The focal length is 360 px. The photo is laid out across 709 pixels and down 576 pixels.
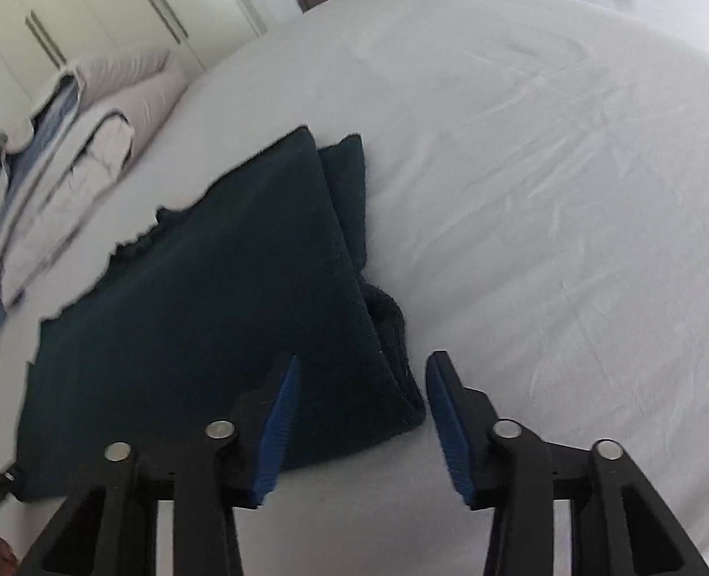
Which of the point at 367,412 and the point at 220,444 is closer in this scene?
the point at 220,444

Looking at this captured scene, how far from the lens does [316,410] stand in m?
0.167

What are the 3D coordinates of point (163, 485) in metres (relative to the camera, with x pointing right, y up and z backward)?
(-0.045, -0.046, -0.064)

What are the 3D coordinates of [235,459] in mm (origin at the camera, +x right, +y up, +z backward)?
(-28, -40, -73)

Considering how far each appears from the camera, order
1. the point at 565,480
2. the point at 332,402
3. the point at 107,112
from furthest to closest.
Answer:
the point at 107,112, the point at 332,402, the point at 565,480

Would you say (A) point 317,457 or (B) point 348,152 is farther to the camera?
(B) point 348,152

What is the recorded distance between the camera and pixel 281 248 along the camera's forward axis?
0.762 feet

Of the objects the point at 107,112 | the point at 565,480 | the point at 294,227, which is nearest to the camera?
the point at 565,480

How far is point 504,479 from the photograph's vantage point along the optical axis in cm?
6.5

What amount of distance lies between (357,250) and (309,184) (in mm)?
74

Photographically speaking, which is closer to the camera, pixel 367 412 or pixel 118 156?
pixel 367 412

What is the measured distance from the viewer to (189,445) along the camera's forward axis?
2.82 inches

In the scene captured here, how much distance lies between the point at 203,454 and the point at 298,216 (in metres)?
0.193

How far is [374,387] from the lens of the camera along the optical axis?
160 millimetres

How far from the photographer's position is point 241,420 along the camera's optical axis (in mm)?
86

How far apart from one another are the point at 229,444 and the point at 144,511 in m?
0.029

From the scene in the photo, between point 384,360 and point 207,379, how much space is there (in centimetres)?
11.6

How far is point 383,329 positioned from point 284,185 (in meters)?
0.152

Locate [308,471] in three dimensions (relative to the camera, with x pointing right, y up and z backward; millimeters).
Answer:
(-25, -94, -164)

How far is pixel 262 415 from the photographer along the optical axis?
0.289 feet

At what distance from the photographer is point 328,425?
163 millimetres

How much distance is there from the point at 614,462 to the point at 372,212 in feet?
0.686

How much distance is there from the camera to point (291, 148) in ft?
0.989
